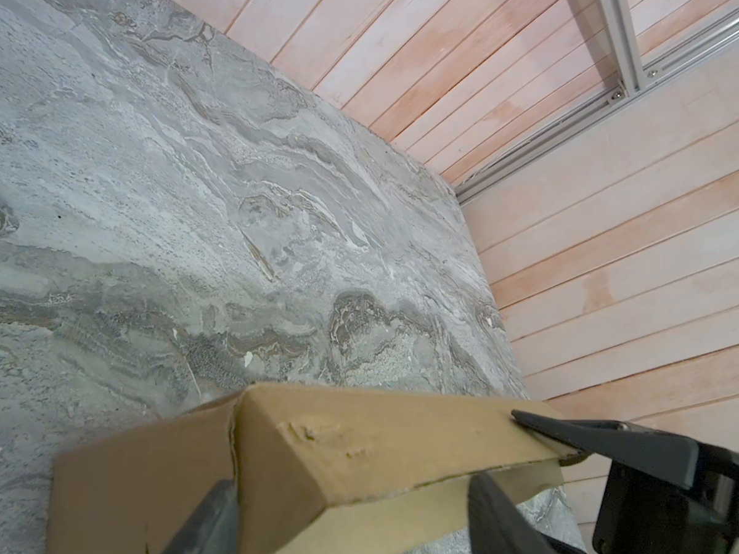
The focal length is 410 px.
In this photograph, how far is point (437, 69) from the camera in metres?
0.647

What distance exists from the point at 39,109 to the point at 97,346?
0.531 ft

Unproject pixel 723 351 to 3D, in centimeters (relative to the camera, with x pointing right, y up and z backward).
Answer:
(57.1, -11.1, -70.0)

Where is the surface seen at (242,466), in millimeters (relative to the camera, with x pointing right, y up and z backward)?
(-38, -52, -124)

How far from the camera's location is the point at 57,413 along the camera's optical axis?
22.2 cm

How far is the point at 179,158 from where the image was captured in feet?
1.163

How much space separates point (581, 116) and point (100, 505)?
930mm

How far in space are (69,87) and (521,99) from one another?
2.359ft

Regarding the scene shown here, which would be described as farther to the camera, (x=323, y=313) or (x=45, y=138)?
(x=323, y=313)

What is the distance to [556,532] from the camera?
2.134 ft

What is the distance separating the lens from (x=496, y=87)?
723mm

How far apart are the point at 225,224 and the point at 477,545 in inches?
13.04

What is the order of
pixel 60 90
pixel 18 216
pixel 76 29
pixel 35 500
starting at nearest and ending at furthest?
1. pixel 35 500
2. pixel 18 216
3. pixel 60 90
4. pixel 76 29

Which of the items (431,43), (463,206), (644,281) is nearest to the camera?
(431,43)

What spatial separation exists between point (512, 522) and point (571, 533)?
29.79 inches

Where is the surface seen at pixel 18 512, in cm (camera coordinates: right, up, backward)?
(-16.9, -10.6, -19.6)

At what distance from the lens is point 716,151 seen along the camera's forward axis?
728 millimetres

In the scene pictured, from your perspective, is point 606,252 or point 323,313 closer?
point 323,313

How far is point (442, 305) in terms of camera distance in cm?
65.3

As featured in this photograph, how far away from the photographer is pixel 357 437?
136mm

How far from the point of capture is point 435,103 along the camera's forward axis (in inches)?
28.00

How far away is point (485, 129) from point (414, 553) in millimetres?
690

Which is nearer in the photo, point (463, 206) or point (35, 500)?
point (35, 500)
